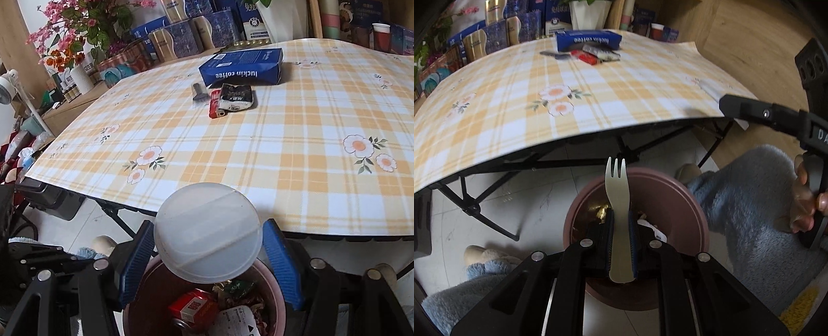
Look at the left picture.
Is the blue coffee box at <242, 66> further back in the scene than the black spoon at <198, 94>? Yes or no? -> No
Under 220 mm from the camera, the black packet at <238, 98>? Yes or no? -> No
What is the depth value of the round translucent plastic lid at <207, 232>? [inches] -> About 5 in from the camera.
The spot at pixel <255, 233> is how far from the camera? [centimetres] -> I'd say 12 cm.
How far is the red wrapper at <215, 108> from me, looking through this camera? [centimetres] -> 30 cm.
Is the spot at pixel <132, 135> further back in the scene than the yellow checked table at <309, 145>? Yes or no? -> Yes
